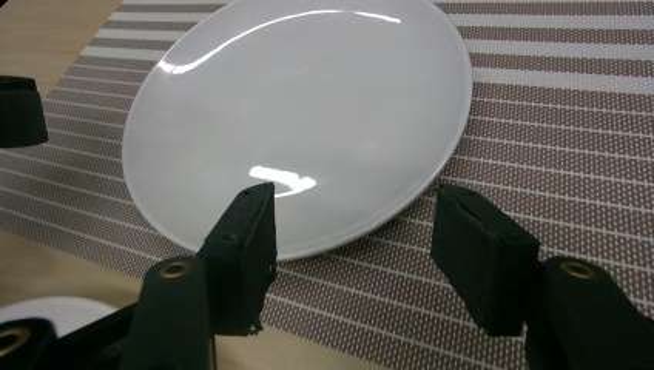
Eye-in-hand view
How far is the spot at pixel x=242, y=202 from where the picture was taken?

The spot at pixel x=242, y=202 sits about 8.7 cm away.

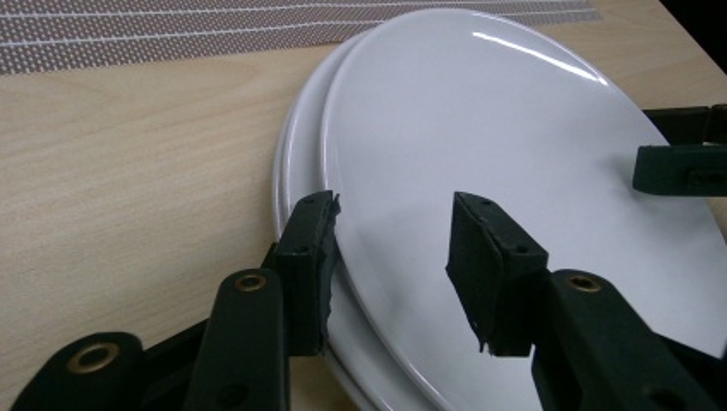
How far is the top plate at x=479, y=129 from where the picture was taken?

The top plate at x=479, y=129 sits about 17.8 cm away.

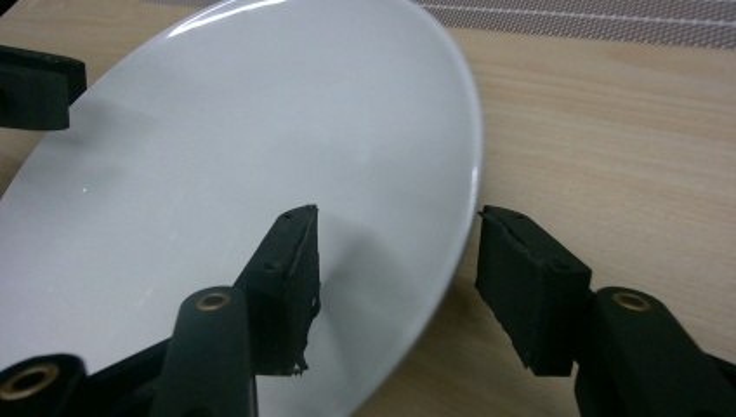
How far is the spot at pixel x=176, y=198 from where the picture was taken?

The spot at pixel x=176, y=198 sits about 17.3 cm away.

